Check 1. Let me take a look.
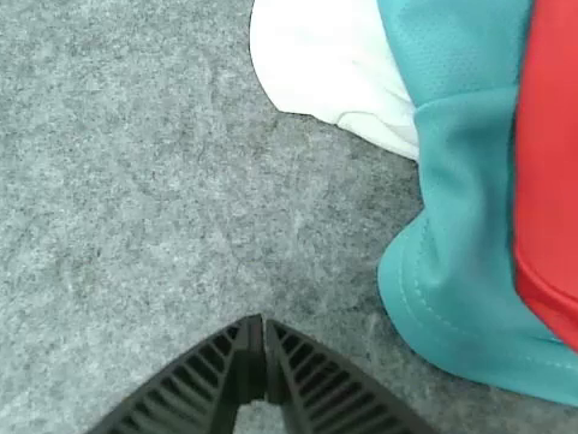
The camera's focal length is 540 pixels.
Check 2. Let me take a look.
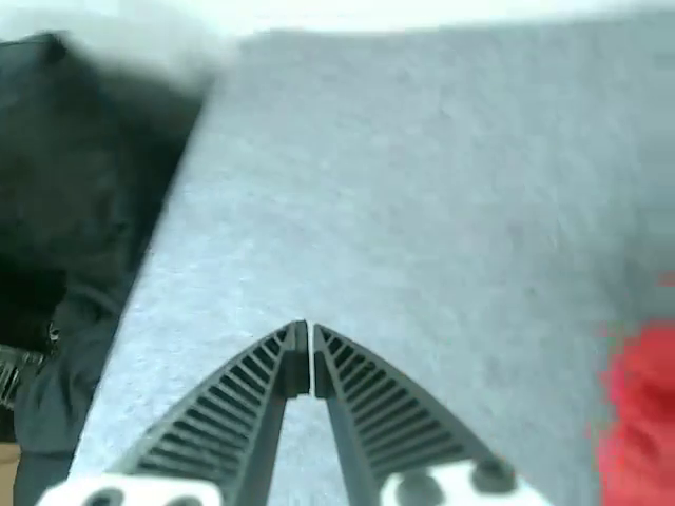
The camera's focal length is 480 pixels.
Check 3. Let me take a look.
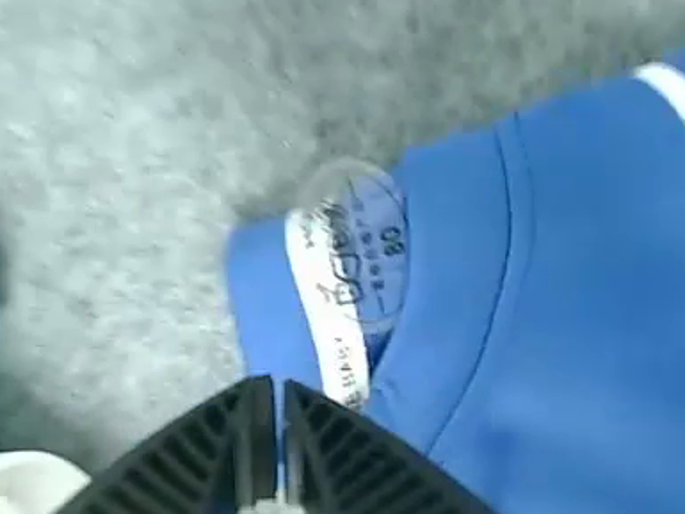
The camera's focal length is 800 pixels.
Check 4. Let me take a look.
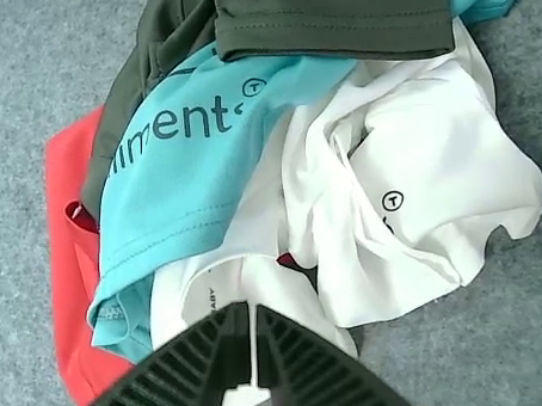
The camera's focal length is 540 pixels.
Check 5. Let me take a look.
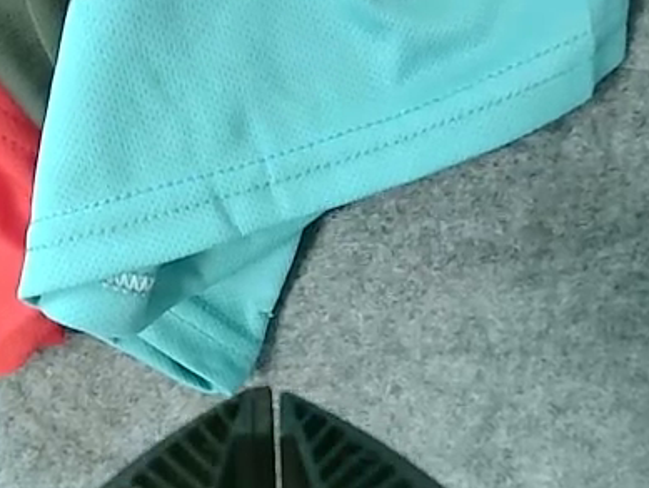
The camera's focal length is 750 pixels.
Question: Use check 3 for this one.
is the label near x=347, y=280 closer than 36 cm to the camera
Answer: yes

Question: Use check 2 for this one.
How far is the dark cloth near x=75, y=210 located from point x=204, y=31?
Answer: 22.9 cm

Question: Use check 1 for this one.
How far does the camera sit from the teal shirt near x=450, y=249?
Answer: 12.8 cm

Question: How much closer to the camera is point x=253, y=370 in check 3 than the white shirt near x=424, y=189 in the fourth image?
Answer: 7.0 cm

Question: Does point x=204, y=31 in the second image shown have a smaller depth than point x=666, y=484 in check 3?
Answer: no

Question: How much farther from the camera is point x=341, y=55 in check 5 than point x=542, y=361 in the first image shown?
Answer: 4.6 cm

